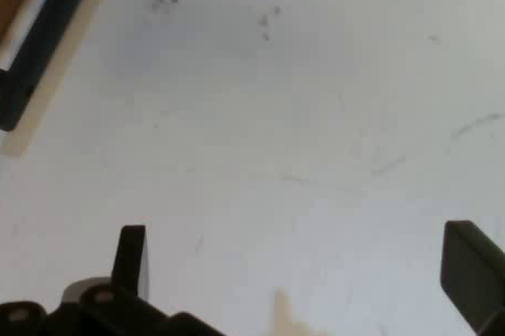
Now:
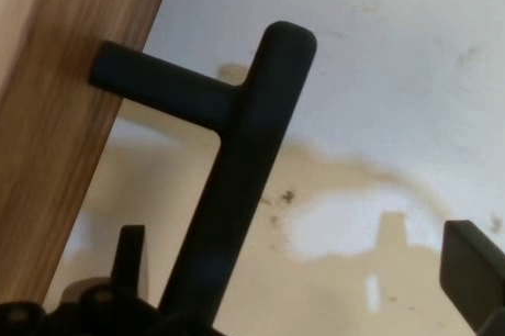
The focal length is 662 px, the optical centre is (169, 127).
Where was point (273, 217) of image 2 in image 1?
[166, 9]
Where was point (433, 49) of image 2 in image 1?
out of view
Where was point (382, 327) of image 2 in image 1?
[217, 59]
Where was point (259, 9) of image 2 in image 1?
out of view
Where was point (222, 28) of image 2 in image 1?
out of view
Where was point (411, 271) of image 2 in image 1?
[233, 32]
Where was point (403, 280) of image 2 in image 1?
[229, 37]
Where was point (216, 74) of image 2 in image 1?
out of view
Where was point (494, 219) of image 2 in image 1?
[275, 7]
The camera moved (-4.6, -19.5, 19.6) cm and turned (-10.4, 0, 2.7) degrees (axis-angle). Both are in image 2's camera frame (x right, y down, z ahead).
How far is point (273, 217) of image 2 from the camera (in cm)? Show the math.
Same point in image 1: (166, 9)
Lens distortion: small
Corrected for the turn = (166, 9) rotated by (10.4, 0, -2.7) degrees = (157, -120)
Parallax in y = -120 - 217 = -337 px
Pixels from centre = -120 - 127 = -247 px
Depth = (focal length * move down - pixels from centre * move ahead) / parallax = (662 * (-19.5) - (-247) * 19.6) / (-337) = (-12909 - (-4841.2)) / (-337) = -8067.8 / (-337) = 23.9 cm
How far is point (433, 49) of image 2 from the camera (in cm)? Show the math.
Same point in image 1: out of view, so can't triangulate
Depth by eye ≈ 23.8 cm
